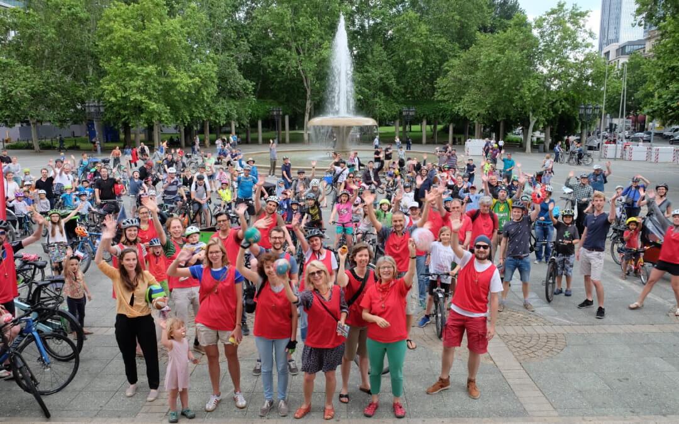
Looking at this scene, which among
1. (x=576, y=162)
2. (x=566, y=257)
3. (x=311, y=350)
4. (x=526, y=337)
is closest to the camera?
(x=311, y=350)

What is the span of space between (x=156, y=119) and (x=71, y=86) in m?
7.98

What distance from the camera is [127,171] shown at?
65.1 ft

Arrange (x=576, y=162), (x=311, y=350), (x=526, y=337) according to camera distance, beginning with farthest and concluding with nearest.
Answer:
1. (x=576, y=162)
2. (x=526, y=337)
3. (x=311, y=350)

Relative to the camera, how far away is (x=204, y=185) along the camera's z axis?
13234mm

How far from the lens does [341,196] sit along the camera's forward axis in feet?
33.3

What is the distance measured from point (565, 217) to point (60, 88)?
1533 inches

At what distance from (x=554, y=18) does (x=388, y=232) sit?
118 feet

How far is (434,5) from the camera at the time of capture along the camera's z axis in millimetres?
47531

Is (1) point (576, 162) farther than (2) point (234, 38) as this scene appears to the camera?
No

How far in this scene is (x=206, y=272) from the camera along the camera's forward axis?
536 centimetres

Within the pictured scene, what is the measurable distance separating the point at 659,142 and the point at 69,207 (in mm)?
63889

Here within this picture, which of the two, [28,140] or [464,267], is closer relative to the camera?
[464,267]

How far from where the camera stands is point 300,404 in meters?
5.63

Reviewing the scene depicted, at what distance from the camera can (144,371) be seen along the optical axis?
639 cm

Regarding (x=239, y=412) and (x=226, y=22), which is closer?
(x=239, y=412)

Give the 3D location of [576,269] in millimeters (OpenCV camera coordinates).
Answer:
(4928, 1201, 10672)

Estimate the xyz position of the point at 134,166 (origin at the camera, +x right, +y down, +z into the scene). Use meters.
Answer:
(-10.45, -2.30, 26.17)

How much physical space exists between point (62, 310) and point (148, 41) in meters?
32.7

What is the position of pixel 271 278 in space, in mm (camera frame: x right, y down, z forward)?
(-662, 652, 5031)

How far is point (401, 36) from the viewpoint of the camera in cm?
4609

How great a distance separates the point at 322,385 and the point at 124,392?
2.27m

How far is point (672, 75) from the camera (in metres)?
20.6
